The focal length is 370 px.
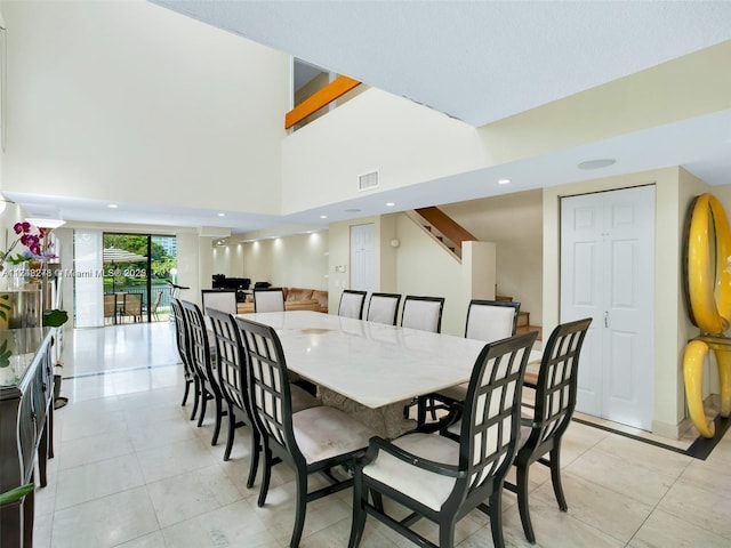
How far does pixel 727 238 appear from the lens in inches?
127

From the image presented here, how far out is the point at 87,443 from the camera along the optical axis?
287 centimetres

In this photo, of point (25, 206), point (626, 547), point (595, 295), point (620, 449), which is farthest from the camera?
point (25, 206)

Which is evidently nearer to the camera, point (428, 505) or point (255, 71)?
point (428, 505)

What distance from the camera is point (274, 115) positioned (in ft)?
20.5

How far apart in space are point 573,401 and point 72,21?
6742 mm

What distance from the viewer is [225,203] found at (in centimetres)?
580

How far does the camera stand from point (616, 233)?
132 inches

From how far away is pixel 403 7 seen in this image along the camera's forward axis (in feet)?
5.12

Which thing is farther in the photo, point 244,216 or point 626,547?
point 244,216

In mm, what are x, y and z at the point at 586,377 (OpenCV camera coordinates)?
(2128, 995, 3574)

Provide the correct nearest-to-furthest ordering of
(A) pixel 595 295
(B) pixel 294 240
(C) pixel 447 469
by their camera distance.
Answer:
(C) pixel 447 469 < (A) pixel 595 295 < (B) pixel 294 240

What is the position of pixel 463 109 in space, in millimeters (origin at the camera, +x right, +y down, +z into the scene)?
(698, -1180, 2654)

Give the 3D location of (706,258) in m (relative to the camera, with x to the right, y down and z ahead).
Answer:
(2.67, -0.12, 2.90)

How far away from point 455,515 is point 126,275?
972cm

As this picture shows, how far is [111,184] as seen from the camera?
4.93 m

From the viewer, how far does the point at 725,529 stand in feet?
6.53

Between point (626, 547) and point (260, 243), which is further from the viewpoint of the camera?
point (260, 243)

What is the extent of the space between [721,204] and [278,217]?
18.7 ft

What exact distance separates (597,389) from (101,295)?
378 inches

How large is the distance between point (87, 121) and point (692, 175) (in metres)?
6.65

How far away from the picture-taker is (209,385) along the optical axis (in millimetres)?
2955

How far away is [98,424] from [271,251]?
8.31 metres
